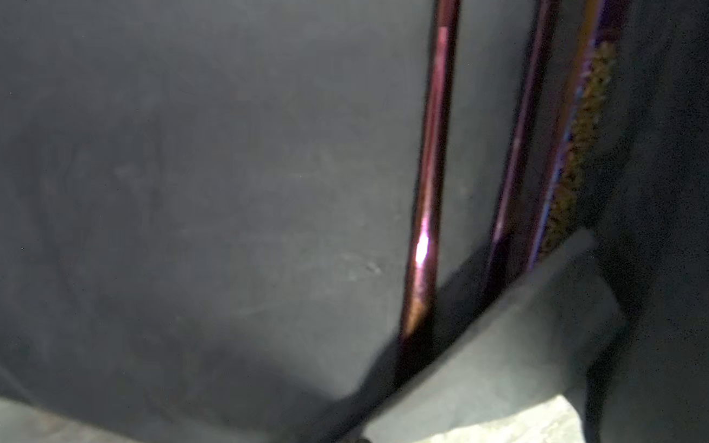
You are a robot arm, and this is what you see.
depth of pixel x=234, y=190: 3 inches
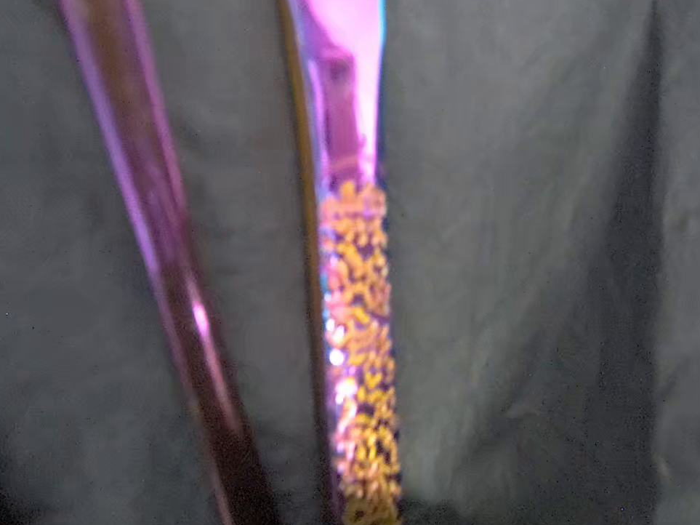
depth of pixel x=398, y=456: 3 inches
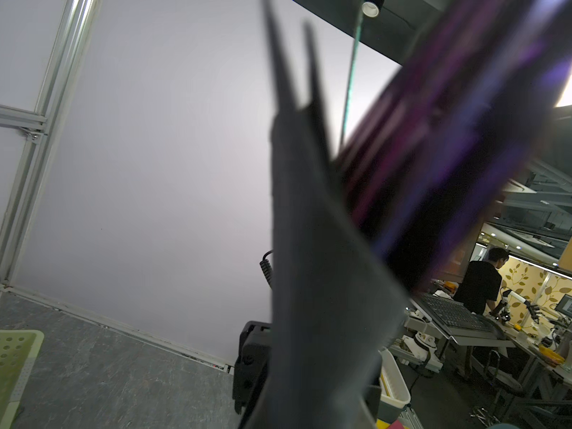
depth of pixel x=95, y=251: 28 inches
